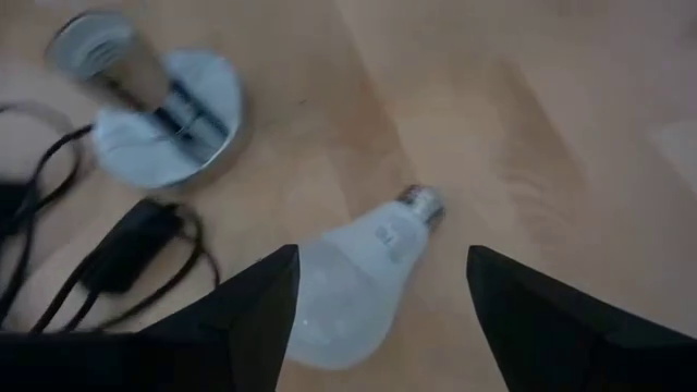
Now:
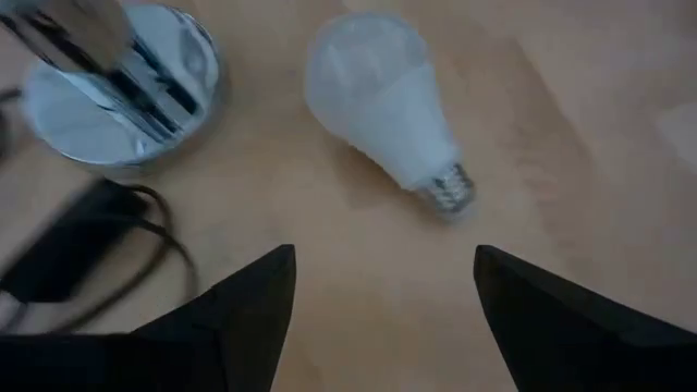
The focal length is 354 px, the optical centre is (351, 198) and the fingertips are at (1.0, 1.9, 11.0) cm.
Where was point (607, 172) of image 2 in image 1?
[596, 184]
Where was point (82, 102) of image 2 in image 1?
[137, 135]
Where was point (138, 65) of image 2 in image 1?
[179, 104]
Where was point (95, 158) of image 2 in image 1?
[148, 178]
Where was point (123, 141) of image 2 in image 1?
[170, 164]
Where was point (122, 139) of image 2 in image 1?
[169, 163]
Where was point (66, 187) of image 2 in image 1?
[126, 204]
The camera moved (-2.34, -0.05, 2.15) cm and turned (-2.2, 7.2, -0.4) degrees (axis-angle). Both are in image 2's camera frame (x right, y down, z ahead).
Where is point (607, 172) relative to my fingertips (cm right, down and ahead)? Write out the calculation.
Match in image 1: (596, 184)
Lens distortion: small
With the camera's turn undone = (596, 184) rotated by (2.2, -7.2, 0.4) degrees = (536, 173)
Shift in x = 536 - 607 = -71 px
Pixels from centre = 536 - 351 = 185 px
Depth = (focal length · move right - pixels from centre · move ahead) / shift = (354 · (-2.34) - 185 · 2.15) / (-71) = (-828.36 - 397.75) / (-71) = -1226.11 / (-71) = 17.3 cm
Right of the camera ≈ 12.7 cm
Down from the camera ≈ -1.3 cm
From the fingertips = (right, down, depth) - fingertips = (12.7, -1.3, 17.3) - (1.0, 1.9, 11.0) = (11.7, -3.2, 6.3) cm
Is that point where the fingertips would close? no
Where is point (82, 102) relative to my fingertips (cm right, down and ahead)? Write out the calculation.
Match in image 1: (137, 135)
Lens distortion: small, but the shift is too small to rely on once the turn is undone
Estimated depth ≈ 17.4 cm
Right of the camera ≈ -13.4 cm
Down from the camera ≈ -4.8 cm
From the fingertips = (right, down, depth) - fingertips = (-13.4, -4.8, 17.4) - (1.0, 1.9, 11.0) = (-14.4, -6.7, 6.4) cm
Is that point where the fingertips would close? no
